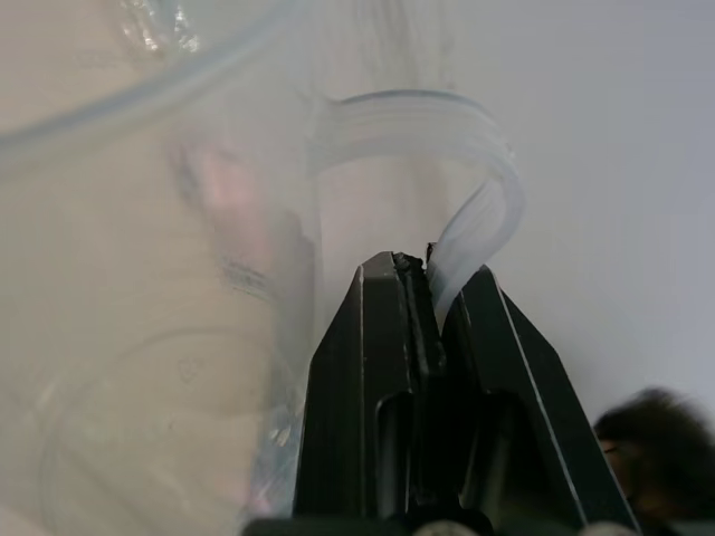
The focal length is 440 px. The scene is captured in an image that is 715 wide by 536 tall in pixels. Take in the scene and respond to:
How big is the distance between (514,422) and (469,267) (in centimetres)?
2.3

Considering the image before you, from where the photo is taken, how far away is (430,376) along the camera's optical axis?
57 millimetres

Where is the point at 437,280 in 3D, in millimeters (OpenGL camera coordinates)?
(12, -3, -69)

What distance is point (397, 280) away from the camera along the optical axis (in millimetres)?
68

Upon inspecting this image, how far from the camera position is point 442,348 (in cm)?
6.1

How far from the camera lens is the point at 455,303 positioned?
0.064 meters

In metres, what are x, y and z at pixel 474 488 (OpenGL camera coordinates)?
(0.016, -0.031, -0.060)

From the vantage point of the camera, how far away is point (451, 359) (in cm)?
6.1

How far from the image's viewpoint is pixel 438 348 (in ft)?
0.198

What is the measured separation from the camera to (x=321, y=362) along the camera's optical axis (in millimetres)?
60

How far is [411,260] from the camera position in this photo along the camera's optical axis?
73mm

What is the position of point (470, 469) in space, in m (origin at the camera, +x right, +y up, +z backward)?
(0.015, -0.028, -0.059)

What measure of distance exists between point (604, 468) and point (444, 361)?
0.022m

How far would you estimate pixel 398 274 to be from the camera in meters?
0.070
